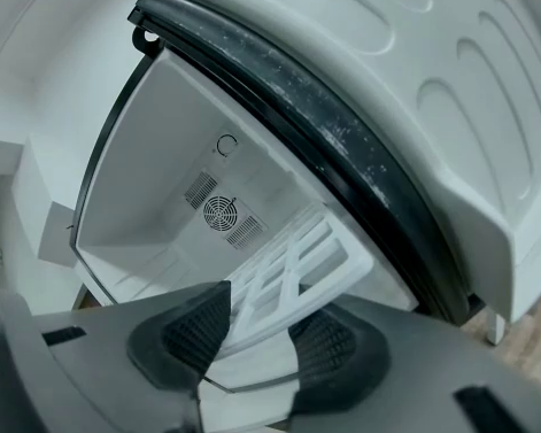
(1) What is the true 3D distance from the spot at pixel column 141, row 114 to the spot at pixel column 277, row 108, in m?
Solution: 0.185 m
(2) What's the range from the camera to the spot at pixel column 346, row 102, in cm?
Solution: 7.5 cm
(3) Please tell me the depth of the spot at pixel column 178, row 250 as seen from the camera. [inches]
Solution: 16.5 in
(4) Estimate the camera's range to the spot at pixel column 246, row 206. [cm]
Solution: 36.8 cm
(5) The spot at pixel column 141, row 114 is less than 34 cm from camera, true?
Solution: yes
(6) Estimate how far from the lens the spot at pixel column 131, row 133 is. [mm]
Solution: 165 mm
